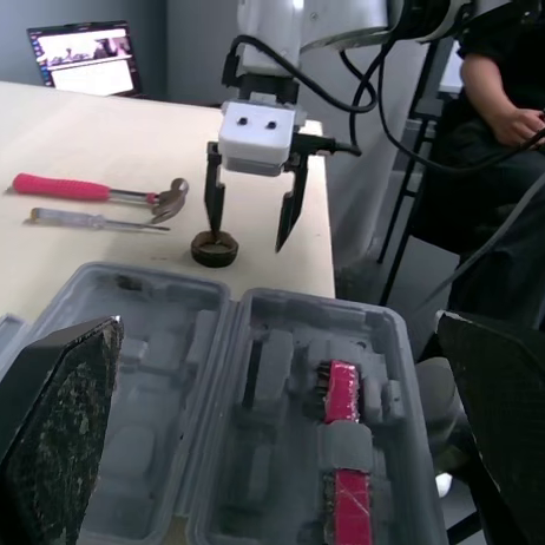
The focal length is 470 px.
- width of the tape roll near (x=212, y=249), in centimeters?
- 4 cm or so.
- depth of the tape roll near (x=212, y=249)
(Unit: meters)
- Its depth is about 0.39 m.
